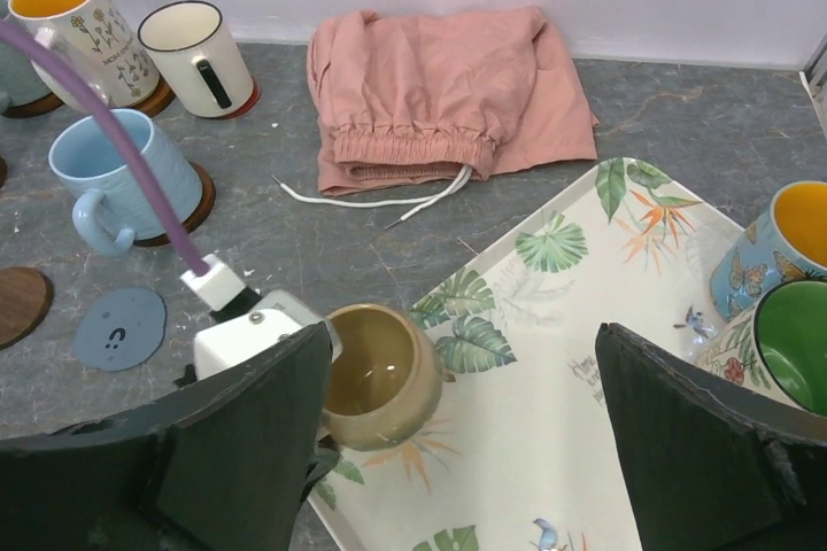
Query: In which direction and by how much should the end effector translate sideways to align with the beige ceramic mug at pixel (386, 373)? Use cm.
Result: 6.4 cm left
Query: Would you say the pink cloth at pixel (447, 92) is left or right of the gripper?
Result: left
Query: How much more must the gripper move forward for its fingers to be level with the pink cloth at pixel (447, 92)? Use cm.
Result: around 38.2 cm
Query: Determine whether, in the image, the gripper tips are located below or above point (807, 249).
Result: below
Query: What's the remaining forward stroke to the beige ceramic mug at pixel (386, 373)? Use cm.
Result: around 11.3 cm
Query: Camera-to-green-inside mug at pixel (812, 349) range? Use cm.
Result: around 38.1 cm
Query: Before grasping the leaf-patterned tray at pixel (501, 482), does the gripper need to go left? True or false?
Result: false
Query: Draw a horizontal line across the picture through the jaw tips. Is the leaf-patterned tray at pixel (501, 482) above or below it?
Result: below
